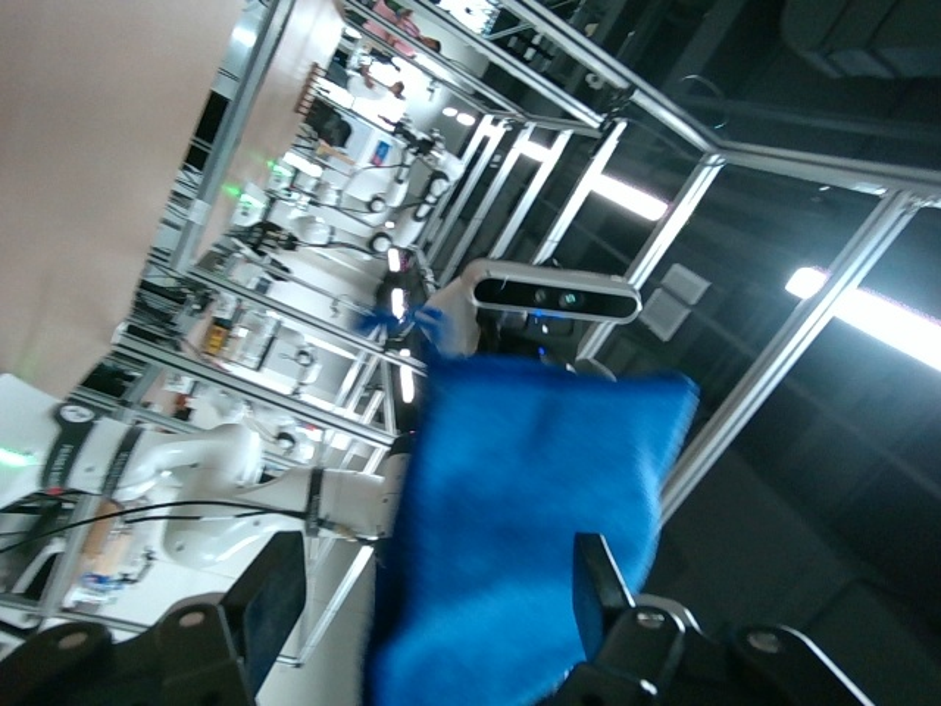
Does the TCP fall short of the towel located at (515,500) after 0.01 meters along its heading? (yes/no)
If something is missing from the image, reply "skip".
yes
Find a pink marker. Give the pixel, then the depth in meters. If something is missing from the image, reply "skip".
skip
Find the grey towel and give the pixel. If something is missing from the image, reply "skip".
skip
